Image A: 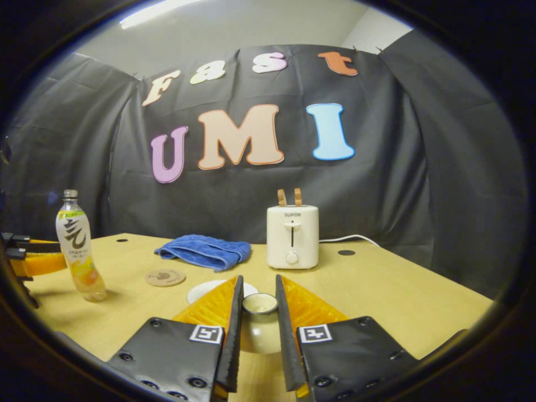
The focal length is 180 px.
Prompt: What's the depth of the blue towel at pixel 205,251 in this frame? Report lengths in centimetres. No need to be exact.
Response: 46 cm

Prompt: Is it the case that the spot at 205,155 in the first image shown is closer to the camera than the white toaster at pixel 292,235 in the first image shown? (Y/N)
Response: N

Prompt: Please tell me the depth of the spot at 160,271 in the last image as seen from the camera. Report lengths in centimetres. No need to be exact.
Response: 36 cm

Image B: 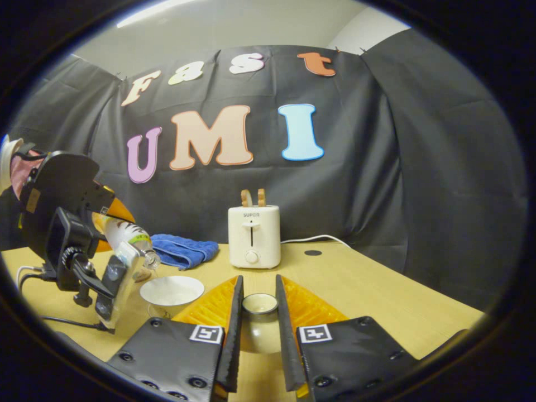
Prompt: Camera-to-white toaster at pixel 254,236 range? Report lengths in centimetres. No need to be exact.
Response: 44 cm

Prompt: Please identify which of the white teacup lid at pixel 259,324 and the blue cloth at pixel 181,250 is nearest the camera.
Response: The white teacup lid

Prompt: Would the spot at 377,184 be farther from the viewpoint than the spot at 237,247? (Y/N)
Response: Y

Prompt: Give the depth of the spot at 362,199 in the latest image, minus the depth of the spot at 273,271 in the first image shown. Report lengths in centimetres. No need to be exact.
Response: 27 cm

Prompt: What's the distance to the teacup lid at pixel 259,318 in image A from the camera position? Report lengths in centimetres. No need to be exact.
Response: 9 cm

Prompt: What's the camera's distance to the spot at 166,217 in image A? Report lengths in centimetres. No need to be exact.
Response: 85 cm

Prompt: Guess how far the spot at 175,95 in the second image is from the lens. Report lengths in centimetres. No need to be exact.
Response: 75 cm

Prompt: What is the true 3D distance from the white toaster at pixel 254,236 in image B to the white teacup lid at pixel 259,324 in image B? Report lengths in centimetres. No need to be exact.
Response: 35 cm

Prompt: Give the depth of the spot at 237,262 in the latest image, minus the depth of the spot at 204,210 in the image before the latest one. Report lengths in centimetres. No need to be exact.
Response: -37 cm

